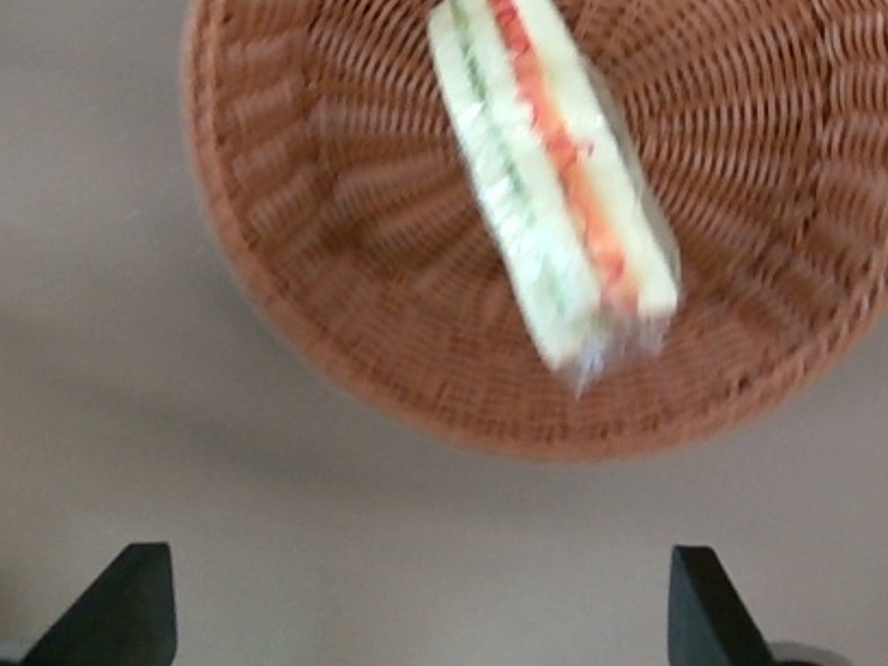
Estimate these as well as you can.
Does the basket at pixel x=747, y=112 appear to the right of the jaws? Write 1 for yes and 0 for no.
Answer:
1
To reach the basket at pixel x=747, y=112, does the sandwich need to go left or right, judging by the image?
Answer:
right
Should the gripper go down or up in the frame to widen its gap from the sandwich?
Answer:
down
